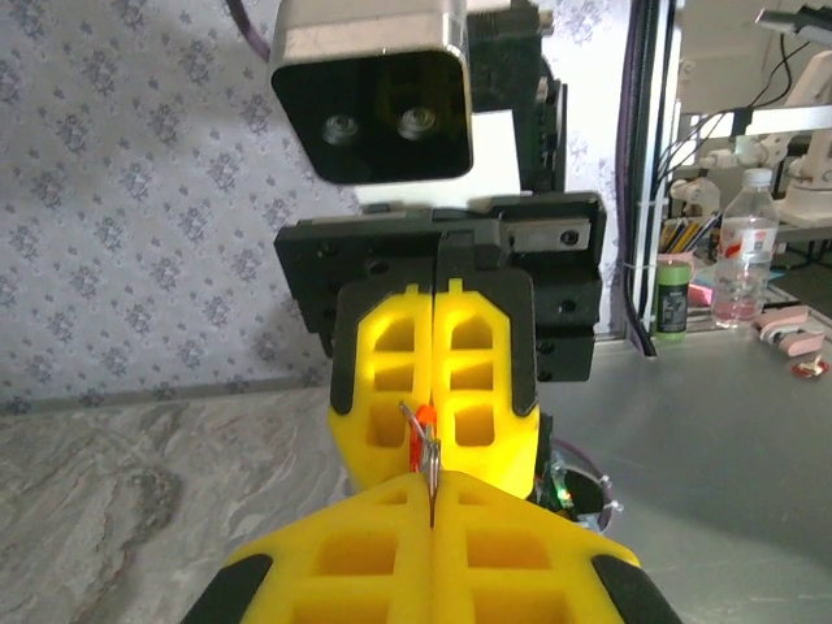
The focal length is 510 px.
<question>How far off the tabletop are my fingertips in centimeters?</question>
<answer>~31.6 cm</answer>
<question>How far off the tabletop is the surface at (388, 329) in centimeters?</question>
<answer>~32.6 cm</answer>
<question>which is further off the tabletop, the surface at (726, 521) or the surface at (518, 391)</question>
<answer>the surface at (518, 391)</answer>
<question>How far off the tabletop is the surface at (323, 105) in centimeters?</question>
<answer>~38.2 cm</answer>
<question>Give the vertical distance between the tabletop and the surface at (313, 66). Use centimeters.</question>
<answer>~39.0 cm</answer>
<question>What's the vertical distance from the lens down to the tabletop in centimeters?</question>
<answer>~38.7 cm</answer>
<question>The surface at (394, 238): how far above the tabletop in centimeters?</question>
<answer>~34.3 cm</answer>
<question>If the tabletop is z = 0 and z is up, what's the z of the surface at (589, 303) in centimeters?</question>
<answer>~31.3 cm</answer>
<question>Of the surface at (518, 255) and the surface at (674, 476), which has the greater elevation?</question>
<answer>the surface at (518, 255)</answer>
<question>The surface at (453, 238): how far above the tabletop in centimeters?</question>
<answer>~34.3 cm</answer>
